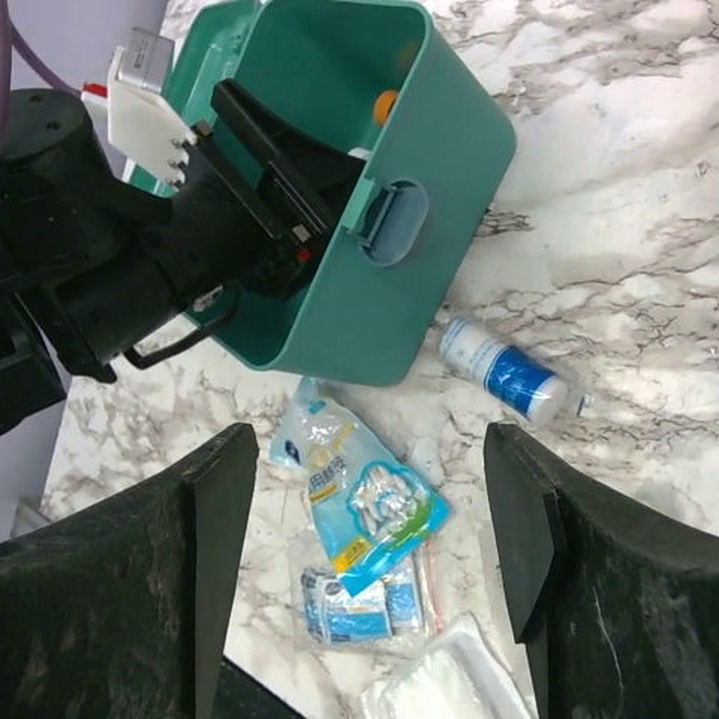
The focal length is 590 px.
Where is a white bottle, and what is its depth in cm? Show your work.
Location: (535, 390)
Opposite edges: (444, 336), (562, 406)
Apparent size = √((562 - 444)² + (406 - 336)²) = 137 px
Physical size ≈ 8.4 cm
Distance = focal length × physical size / apparent size = 590 × 8.4 / 137 = 36.2 cm
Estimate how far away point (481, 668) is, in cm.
35.1
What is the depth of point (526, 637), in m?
0.109
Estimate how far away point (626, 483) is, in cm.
32.7
